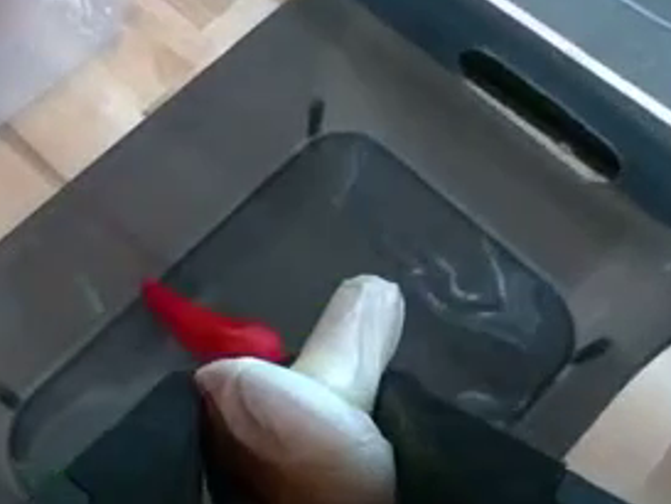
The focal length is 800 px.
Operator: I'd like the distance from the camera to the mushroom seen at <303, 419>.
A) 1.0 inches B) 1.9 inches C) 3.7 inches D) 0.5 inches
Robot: C
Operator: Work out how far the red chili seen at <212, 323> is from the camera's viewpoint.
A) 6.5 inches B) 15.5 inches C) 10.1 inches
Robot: C
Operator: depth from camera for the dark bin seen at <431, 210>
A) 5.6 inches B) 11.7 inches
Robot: B
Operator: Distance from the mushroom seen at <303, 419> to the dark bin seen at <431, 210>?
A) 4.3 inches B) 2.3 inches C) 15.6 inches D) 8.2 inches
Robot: D
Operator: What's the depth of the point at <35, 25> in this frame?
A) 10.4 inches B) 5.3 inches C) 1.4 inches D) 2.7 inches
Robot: A
